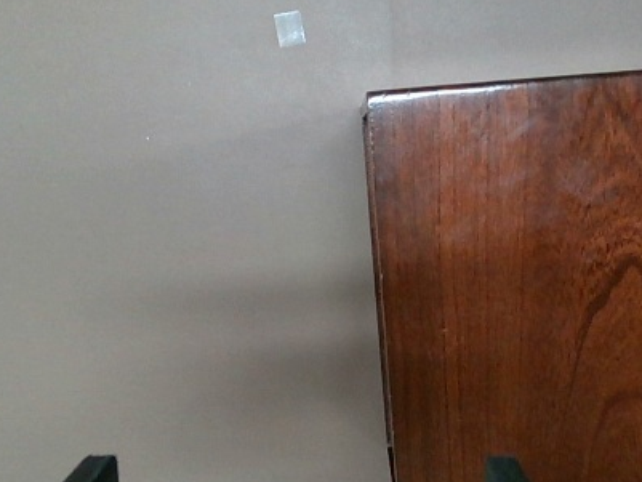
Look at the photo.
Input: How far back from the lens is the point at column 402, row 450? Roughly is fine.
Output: 0.40 m
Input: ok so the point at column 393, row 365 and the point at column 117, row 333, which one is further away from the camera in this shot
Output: the point at column 117, row 333
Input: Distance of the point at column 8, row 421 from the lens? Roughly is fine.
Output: 0.63 m
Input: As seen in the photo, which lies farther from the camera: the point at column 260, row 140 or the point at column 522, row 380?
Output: the point at column 260, row 140
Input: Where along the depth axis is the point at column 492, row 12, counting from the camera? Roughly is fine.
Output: 0.56 m
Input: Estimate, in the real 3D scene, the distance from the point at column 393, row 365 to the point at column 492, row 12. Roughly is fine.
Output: 0.35 m
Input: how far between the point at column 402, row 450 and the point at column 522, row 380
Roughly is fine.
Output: 0.09 m
